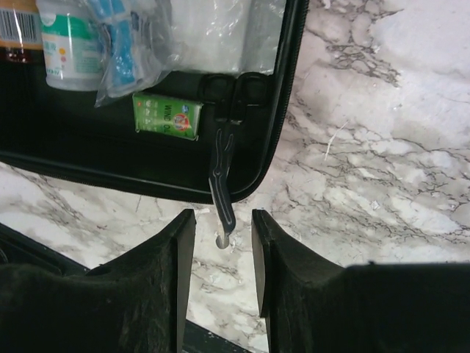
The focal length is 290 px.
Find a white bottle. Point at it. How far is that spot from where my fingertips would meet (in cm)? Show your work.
Where the fingertips would meet: at (223, 213), depth ≈ 14.9 cm
White bottle: at (70, 42), depth ≈ 21.8 cm
Forward = object depth - fingertip depth = 21.8 - 14.9 = 6.9 cm
Right of the fingertips ≈ -12.0 cm
Down from the fingertips ≈ -12.2 cm
Distance = √(forward² + right² + down²) = √(6.9² + (-12.0)² + (-12.2)²) = 18.5 cm
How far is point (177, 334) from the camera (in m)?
0.098
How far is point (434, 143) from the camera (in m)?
0.260
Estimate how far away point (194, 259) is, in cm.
35.4
